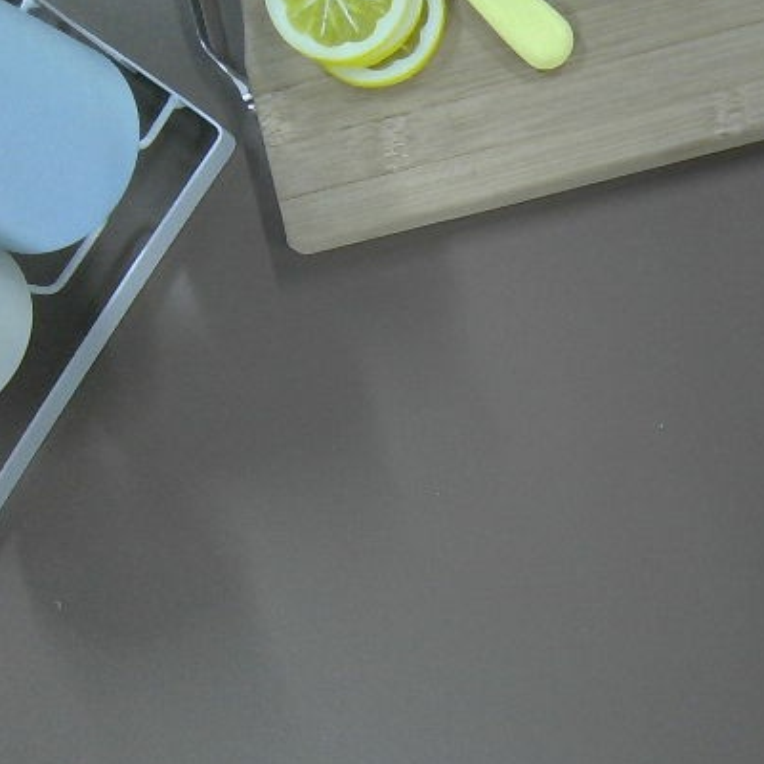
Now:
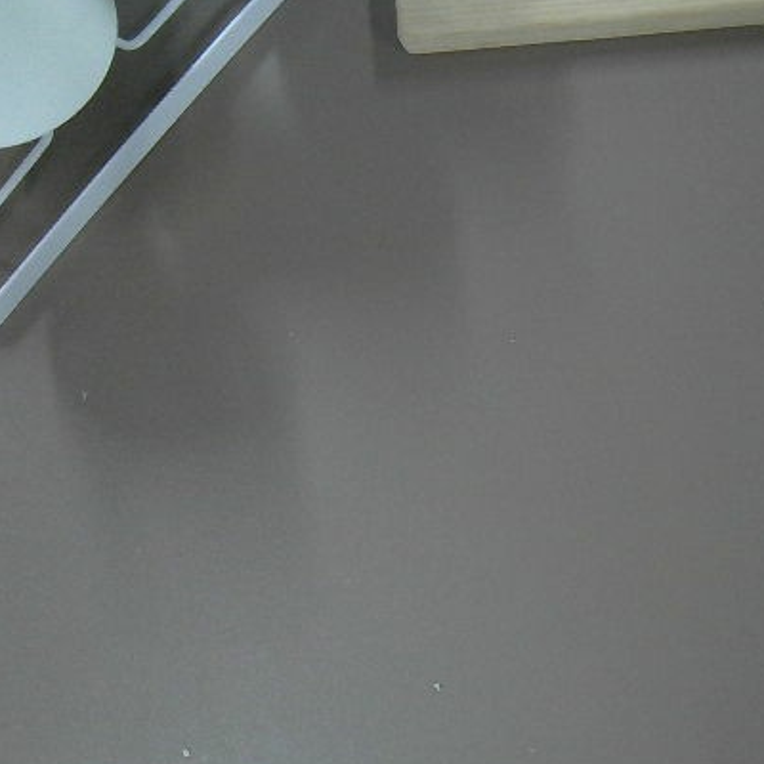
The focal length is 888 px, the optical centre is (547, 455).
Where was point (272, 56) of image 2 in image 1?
[182, 273]
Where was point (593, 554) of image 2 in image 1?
[543, 675]
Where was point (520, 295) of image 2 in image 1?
[438, 450]
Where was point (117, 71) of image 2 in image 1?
[43, 314]
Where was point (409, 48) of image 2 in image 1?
[302, 251]
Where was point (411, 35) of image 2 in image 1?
[301, 242]
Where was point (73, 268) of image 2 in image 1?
[32, 490]
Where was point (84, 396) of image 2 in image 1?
[59, 604]
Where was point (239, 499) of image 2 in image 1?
[213, 676]
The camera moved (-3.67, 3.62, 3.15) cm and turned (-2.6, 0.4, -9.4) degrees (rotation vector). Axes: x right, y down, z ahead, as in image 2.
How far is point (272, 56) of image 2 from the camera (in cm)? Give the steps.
Match in image 1: (182, 273)
Lens distortion: small
Corrected for the turn = (182, 273) rotated by (2.6, -0.4, 9.4) degrees = (209, 171)
Parallax in y = 171 - 56 = 115 px
Pixels from centre = 171 - 455 = -284 px
Depth = (focal length * move down - pixels from centre * move ahead) / parallax = (888 * 3.62 - (-284) * 3.15) / 115 = (3214.56 - (-894.6)) / 115 = 4109.16 / 115 = 35.7 cm
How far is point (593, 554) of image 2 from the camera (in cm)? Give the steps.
Match in image 1: (543, 675)
Lens distortion: small
Corrected for the turn = (543, 675) rotated by (2.6, -0.4, 9.4) degrees = (505, 629)
Parallax in x = 505 - 593 = -88 px
Pixels from centre = 505 - 547 = -42 px
Depth = (focal length * move right - pixels from centre * move ahead) / parallax = (888 * (-3.67) - (-42) * 3.15) / (-88) = (-3258.96 - (-132.3)) / (-88) = -3126.66 / (-88) = 35.5 cm
